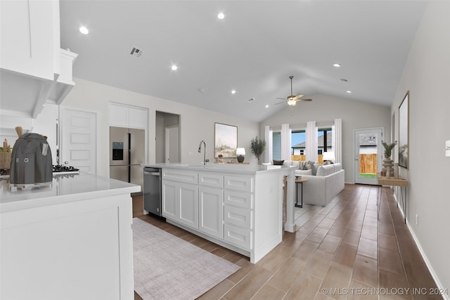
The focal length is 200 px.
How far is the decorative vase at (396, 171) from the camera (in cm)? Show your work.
Opposite edges: (395, 162), (396, 178)
Physical size ≈ 30.2 cm
Apparent size = √((396 − 395)² + (178 − 162)²) = 16 px
Distance from the camera = focal length × physical size / apparent size = 200 × 30.2 / 16 = 377.5 cm
